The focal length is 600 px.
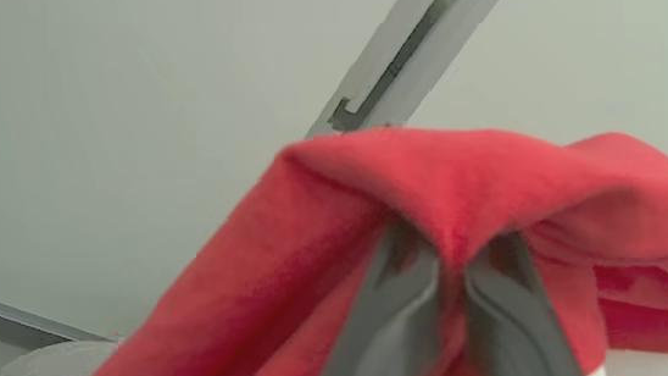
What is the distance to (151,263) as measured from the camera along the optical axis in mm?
745

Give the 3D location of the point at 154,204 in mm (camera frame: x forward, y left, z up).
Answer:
(702, 195, -17)

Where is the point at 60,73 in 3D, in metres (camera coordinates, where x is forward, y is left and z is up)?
(0.616, 0.261, 0.111)

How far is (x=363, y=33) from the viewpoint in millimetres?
605

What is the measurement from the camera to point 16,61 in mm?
608

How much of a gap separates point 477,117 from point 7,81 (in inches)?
18.56

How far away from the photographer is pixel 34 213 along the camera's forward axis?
702mm

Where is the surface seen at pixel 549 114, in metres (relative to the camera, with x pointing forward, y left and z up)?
(0.652, -0.246, 0.083)

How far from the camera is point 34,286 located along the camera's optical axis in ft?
2.478

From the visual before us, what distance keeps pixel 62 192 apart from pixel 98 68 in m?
0.152

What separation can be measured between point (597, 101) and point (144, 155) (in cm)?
50.3

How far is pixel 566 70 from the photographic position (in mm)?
622

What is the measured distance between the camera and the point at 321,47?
61.0cm

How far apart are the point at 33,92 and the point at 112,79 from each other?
3.00 inches

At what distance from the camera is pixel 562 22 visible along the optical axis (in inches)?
23.42

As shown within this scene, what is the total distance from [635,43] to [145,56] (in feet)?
1.679

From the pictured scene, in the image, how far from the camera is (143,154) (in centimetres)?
66.7

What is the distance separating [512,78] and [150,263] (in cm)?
46.9
